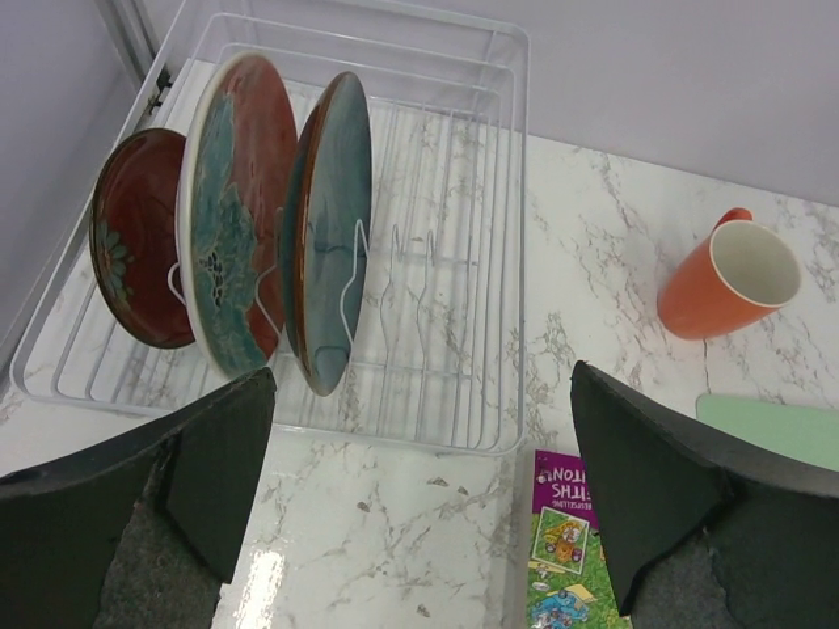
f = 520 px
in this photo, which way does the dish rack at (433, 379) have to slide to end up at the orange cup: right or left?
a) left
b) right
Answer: b
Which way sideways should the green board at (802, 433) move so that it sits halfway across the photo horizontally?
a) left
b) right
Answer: a
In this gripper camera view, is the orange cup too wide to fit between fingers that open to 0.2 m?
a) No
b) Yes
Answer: a
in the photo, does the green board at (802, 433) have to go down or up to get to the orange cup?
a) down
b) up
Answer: b
